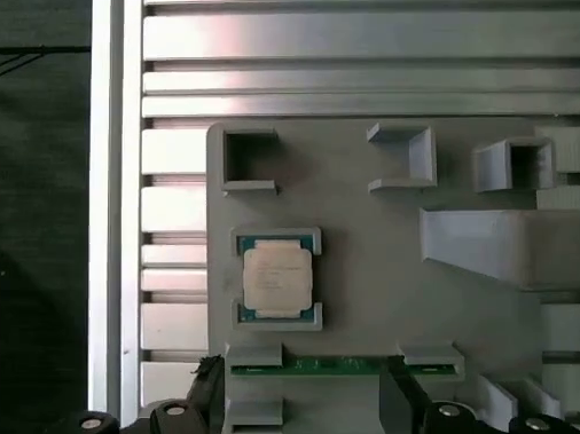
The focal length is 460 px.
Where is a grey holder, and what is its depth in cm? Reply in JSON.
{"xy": [517, 163], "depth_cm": 28.5}
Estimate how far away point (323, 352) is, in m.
0.298
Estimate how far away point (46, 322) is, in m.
1.155
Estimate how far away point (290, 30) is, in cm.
31.4
